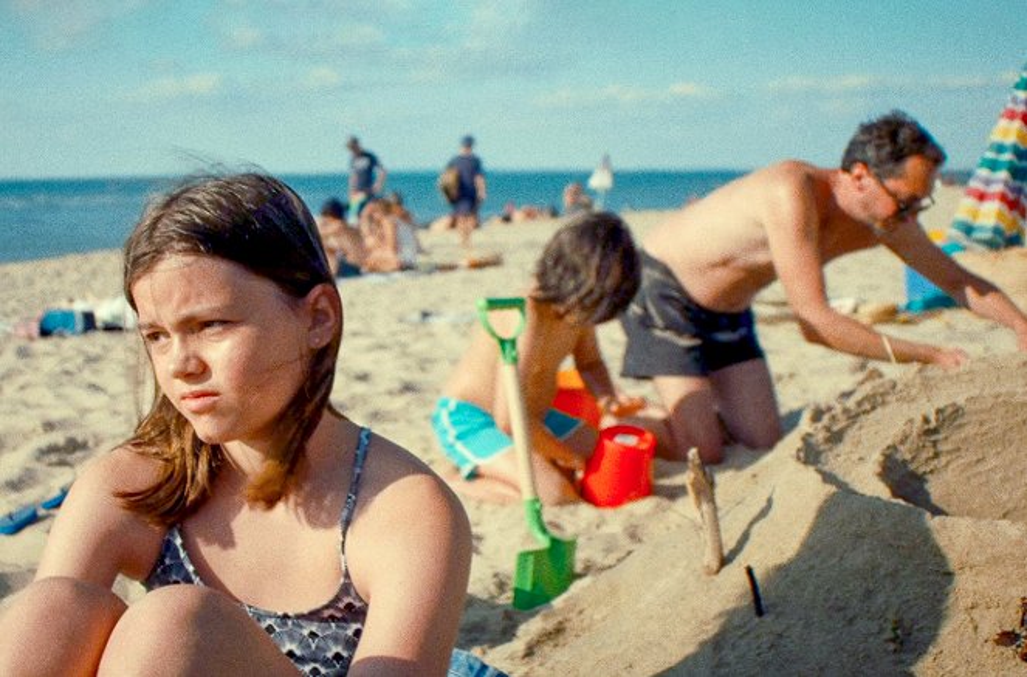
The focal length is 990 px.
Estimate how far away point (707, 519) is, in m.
2.141
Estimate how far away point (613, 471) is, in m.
3.262
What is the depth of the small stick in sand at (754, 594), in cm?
194.1
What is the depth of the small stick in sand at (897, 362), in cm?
240.4
